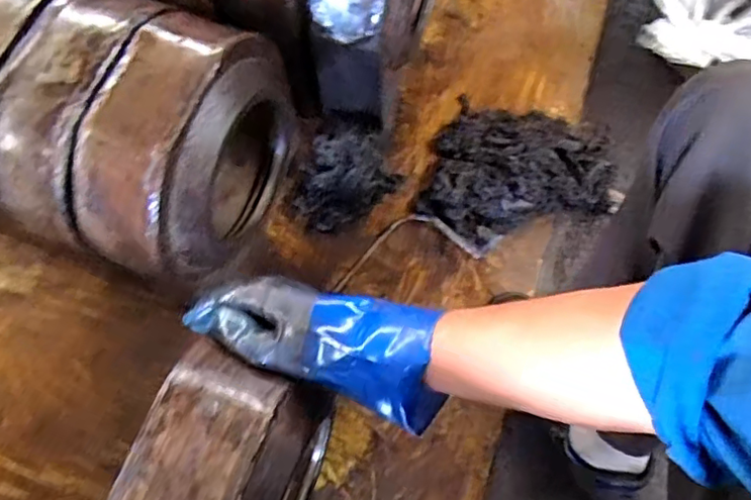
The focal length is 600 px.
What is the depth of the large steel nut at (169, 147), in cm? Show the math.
Edge pixels: (180, 11), (180, 284)
Physical size ≈ 31.1 cm
Apparent size = 284 − 11 = 273 px
Distance from the camera = focal length × physical size / apparent size = 600 × 31.1 / 273 = 68.4 cm
